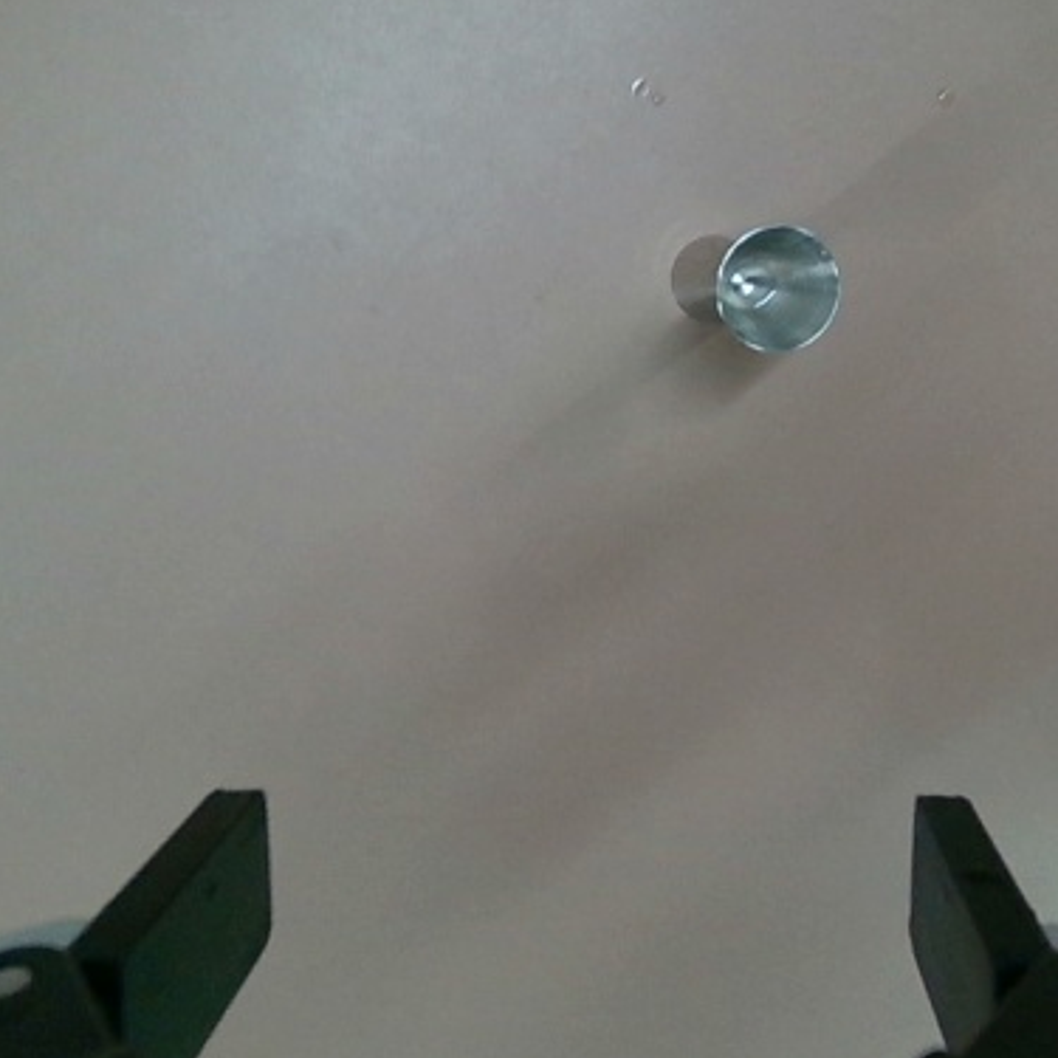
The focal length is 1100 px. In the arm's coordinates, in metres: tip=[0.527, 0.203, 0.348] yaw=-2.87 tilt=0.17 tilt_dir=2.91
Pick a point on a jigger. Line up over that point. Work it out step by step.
Jigger: pixel (760, 292)
Spot straight below the gripper: (532, 410)
Gap right in the image ≈ 0.084 m
Gap up in the image ≈ 0.061 m
Image right, in the arm's axes = (cos(yaw), sin(yaw)) = (cos(-2.87), sin(-2.87)) = (-0.963, -0.268)
Image up, in the arm's axes = (-sin(yaw), cos(yaw)) = (0.268, -0.963)
Move = gap right × image right + gap up × image up = 0.084 × (-0.963, -0.268) + 0.061 × (0.268, -0.963) = (-0.065, -0.081) m
Goal = tip + move = (0.527, 0.203) + (-0.065, -0.081) = (0.462, 0.122) m
Length of the move = √((-0.065)² + (-0.081)²) = 0.104 m
Already lined up (within 0.02 m)? 0.104 ≥ 0.02, so no
